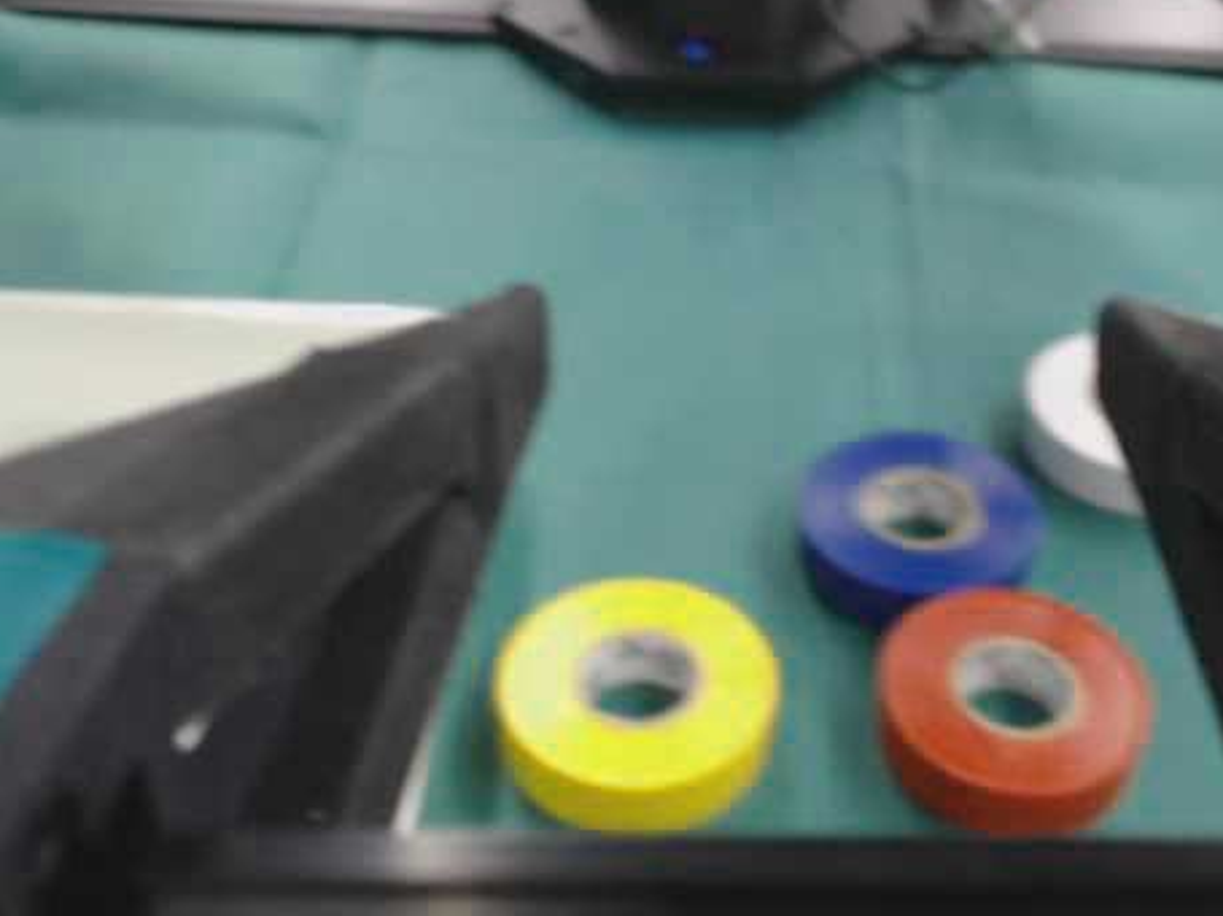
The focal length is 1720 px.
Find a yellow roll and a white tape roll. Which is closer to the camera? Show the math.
Yellow roll: pixel (604, 769), depth ≈ 43.1 cm
White tape roll: pixel (1065, 432), depth ≈ 55.8 cm
Compare the depths: 43.1 < 55.8
Answer: yellow roll
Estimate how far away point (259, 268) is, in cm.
63.7
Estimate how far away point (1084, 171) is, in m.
0.744
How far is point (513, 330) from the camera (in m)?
0.158
